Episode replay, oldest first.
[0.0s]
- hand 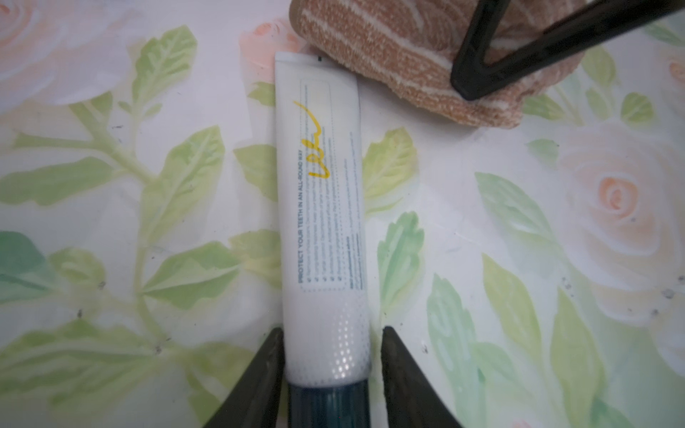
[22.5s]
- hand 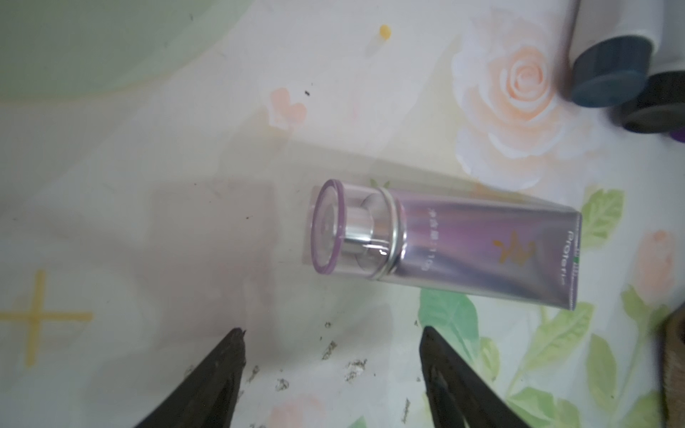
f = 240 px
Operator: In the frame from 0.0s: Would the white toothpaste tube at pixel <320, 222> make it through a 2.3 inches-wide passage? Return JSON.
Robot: {"answer": true}
